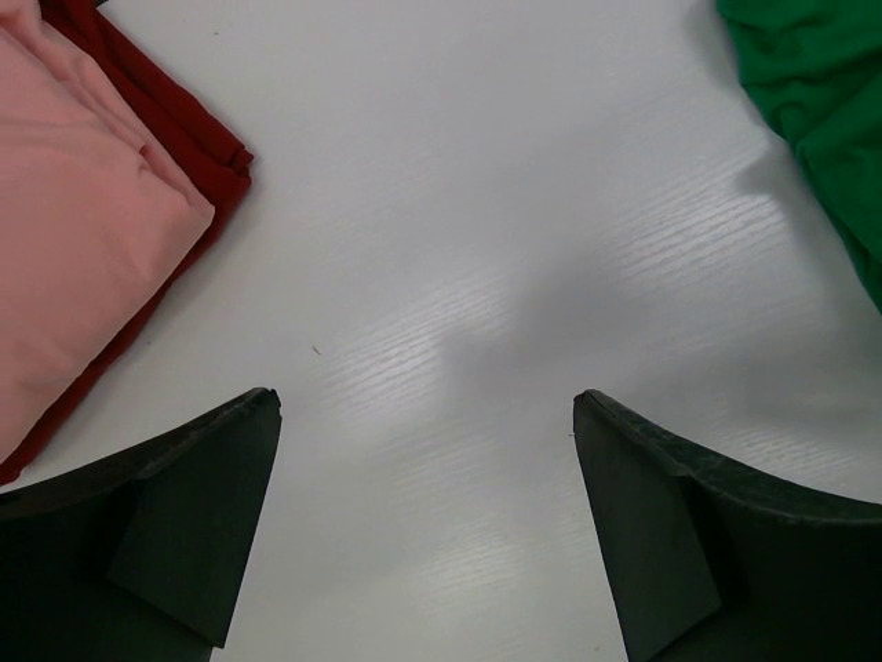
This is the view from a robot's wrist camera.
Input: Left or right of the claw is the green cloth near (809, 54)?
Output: Easy: right.
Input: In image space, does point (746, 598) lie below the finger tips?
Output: Yes.
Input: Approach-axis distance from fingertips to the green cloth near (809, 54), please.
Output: Estimated 17.0 centimeters.
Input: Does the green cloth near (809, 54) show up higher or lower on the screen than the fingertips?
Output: In the image, the green cloth near (809, 54) appears higher than the fingertips.
